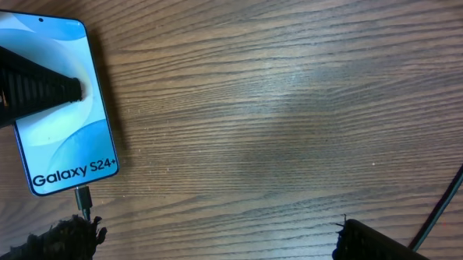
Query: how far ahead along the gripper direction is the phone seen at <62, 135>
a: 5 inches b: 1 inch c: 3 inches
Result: a: 5 inches
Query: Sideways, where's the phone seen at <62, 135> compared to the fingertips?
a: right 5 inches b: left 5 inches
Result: b: left 5 inches
